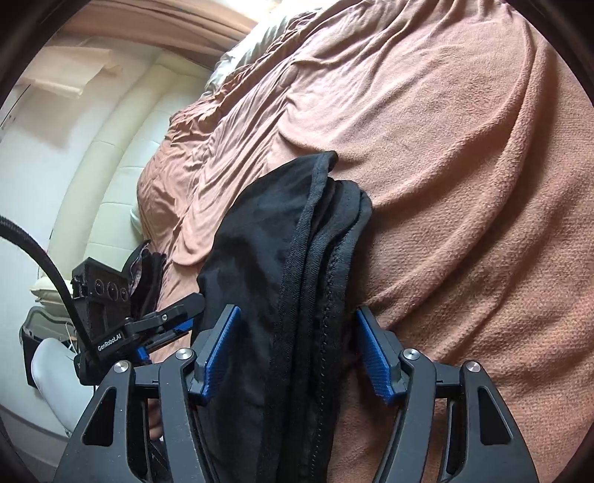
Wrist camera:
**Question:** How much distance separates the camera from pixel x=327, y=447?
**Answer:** Around 8.7cm

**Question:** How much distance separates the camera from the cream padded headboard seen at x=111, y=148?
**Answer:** Around 88.1cm

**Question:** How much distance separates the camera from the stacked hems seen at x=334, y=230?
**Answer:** Around 11.3cm

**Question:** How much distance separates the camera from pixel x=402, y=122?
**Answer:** Around 13.8cm

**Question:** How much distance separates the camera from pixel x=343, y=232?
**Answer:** Around 11.3cm

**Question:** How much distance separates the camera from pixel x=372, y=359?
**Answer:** Around 8.5cm

